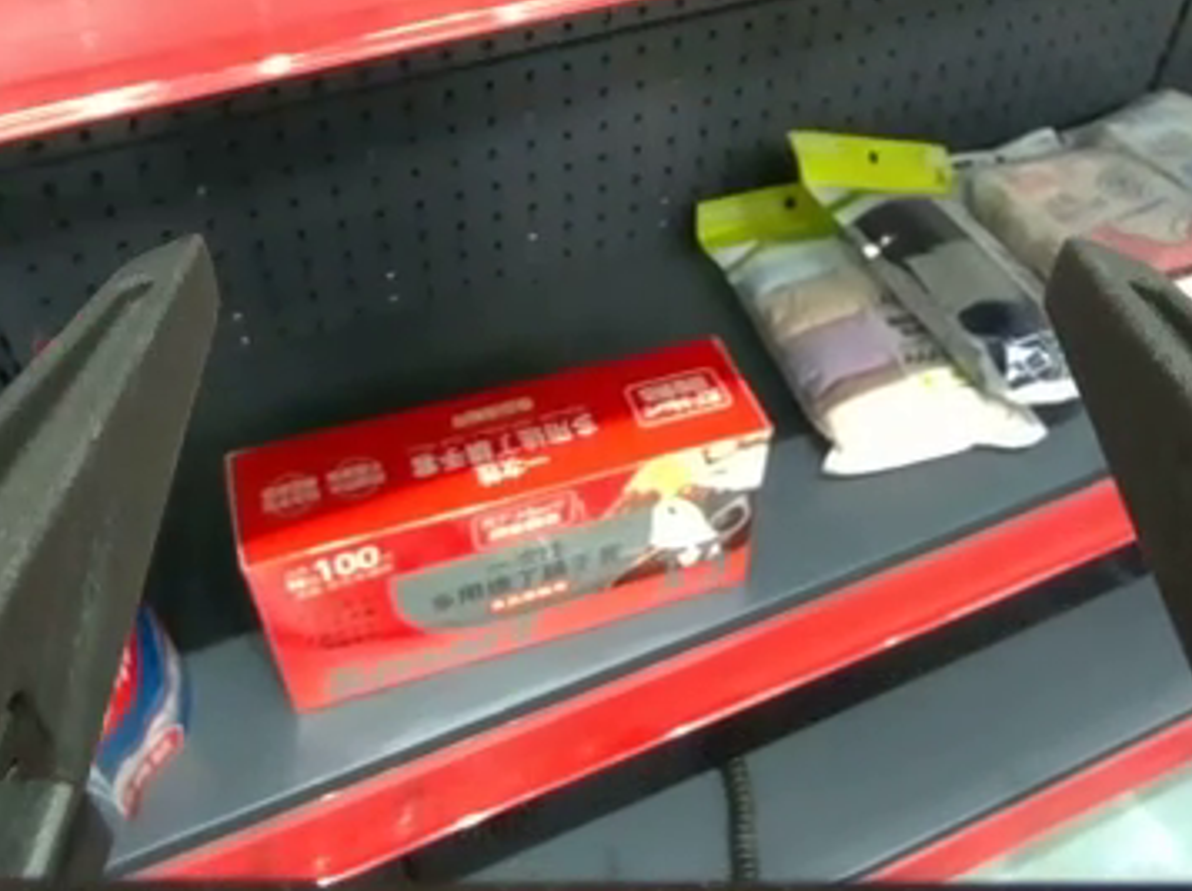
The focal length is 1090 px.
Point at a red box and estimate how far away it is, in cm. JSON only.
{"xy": [472, 522], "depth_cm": 47.1}
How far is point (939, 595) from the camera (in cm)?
61.0
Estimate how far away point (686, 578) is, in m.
0.554
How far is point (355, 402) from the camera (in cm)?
69.6
